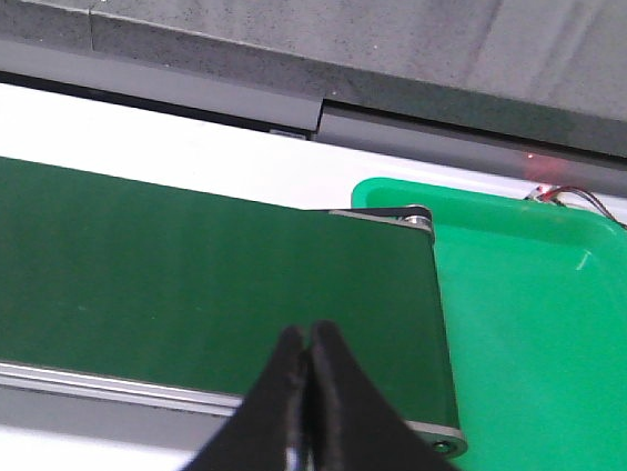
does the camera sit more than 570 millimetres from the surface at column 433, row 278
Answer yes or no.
No.
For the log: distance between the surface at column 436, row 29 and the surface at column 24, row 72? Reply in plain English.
Somewhere around 429 millimetres.
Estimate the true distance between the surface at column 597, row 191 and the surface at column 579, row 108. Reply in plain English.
They're about 114 millimetres apart.
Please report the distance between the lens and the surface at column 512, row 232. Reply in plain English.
It's about 514 millimetres away.
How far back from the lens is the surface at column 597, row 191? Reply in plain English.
It's roughly 596 millimetres from the lens.
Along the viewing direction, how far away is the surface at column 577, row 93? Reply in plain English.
Depth: 549 millimetres.
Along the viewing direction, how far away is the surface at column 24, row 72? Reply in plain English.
Around 534 millimetres.
